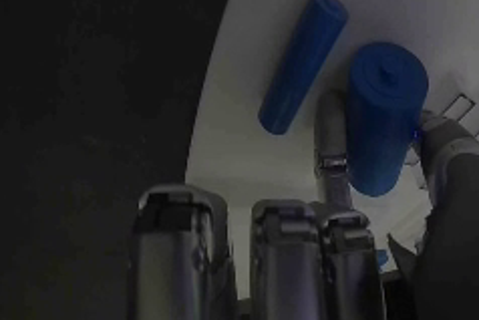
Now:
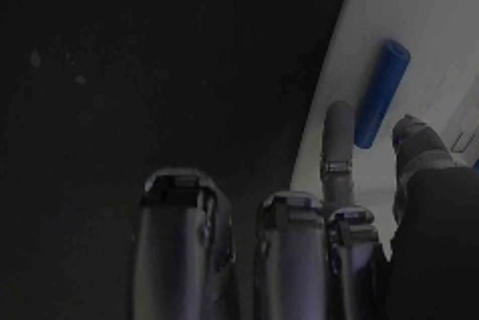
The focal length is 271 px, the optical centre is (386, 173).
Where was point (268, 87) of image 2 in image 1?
[158, 29]
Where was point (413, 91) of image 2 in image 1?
hidden
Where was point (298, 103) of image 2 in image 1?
[198, 59]
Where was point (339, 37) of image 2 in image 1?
out of view
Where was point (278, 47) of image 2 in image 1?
out of view
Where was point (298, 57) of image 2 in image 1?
out of view
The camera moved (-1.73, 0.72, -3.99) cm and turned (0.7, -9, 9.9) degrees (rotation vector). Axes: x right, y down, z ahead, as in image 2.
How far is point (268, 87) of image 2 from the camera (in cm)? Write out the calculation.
Match in image 1: (158, 29)
Lens distortion: too large to triangulate
Depth ~ 12.4 cm
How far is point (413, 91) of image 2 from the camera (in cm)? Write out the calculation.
Match in image 1: hidden, so can't triangulate
Depth ~ 16.5 cm
